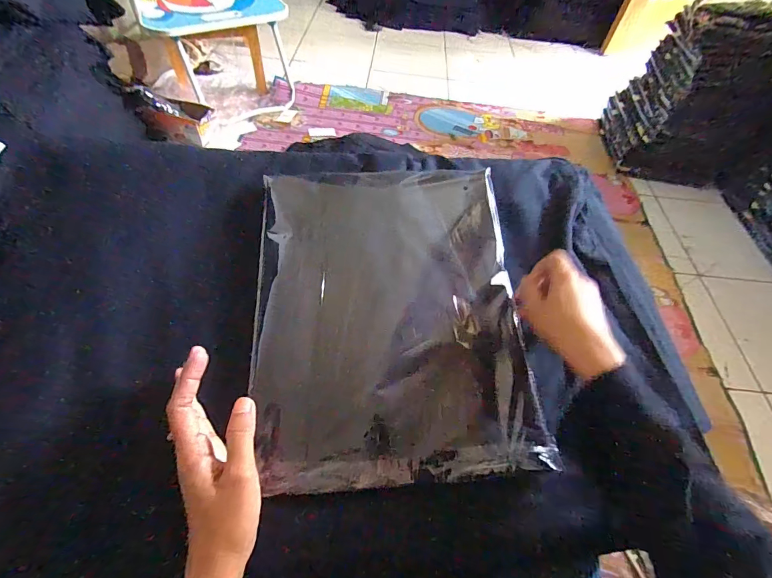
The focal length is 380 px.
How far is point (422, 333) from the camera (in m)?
0.365
